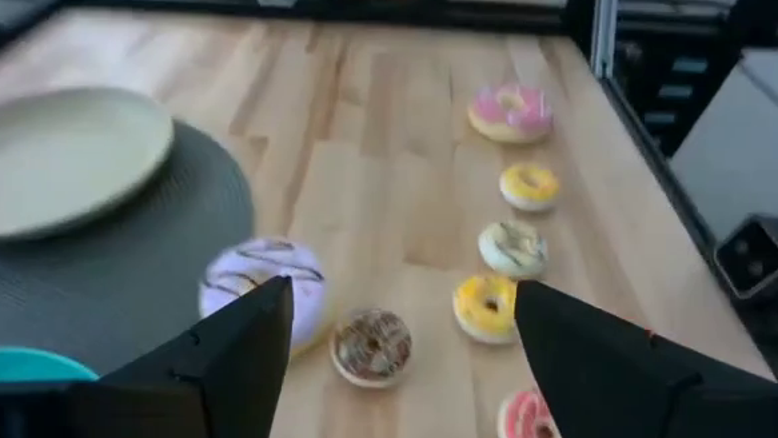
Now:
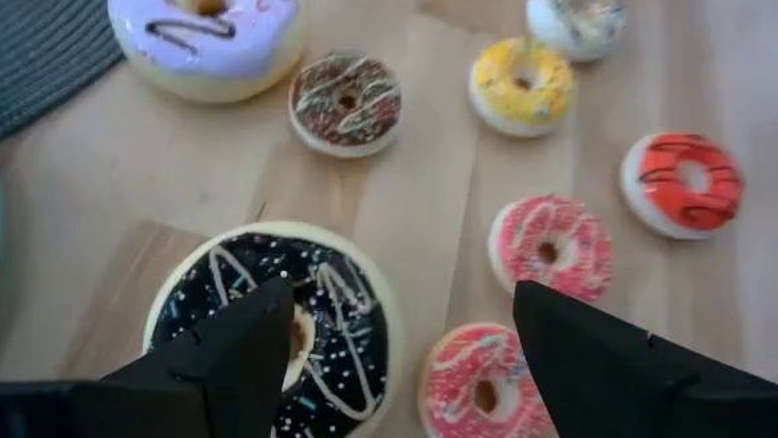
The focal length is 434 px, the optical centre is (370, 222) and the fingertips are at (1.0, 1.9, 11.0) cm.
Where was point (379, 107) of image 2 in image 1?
[397, 347]
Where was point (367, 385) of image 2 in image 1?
out of view
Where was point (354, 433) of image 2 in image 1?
out of view
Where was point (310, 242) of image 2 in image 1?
out of view
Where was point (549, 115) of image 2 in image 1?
[514, 325]
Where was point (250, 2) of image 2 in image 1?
[299, 289]
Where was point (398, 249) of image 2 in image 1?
out of view
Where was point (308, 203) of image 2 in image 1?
[357, 429]
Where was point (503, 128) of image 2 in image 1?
[487, 342]
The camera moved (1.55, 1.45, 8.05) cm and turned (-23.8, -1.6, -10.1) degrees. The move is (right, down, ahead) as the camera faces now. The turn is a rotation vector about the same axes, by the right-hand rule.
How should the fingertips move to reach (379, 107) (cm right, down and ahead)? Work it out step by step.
In image 1: (397, 347)
Lens distortion: small
Corrected for the turn = (397, 347) rotated by (23.8, 1.6, 10.1) degrees = (402, 168)
Shift in y = 168 - 107 = 61 px
Pixels from centre = 168 - 222 = -54 px
Depth = (focal length · move down - pixels from centre · move ahead) / shift = (434 · 1.45 - (-54) · 8.05) / 61 = (629.3 - (-434.7)) / 61 = 1064 / 61 = 17.4 cm
Right of the camera = (x - centre x) · depth / focal length = (379 - 370) · 17.4 / 434 = 0.4 cm
Down from the camera = (y - centre y) · depth / focal length = (107 - 222) · 17.4 / 434 = -4.6 cm
From the fingertips = (right, down, depth) - fingertips = (0.4, -4.6, 17.4) - (1.0, 1.9, 11.0) = (-0.6, -6.5, 6.4) cm
Is that point where the fingertips would close? no
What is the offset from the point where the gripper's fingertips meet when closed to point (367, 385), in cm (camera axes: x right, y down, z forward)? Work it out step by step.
In image 1: out of view, so can't triangulate
Depth ≈ 13.1 cm
Right of the camera = (x - centre x) · depth / focal length = (367 - 370) · 13.1 / 434 = -0.1 cm
Down from the camera = (y - centre y) · depth / focal length = (385 - 222) · 13.1 / 434 = 4.9 cm
From the fingertips = (right, down, depth) - fingertips = (-0.1, 4.9, 13.1) - (1.0, 1.9, 11.0) = (-1.1, 3.0, 2.1) cm
Is that point where the fingertips would close? no
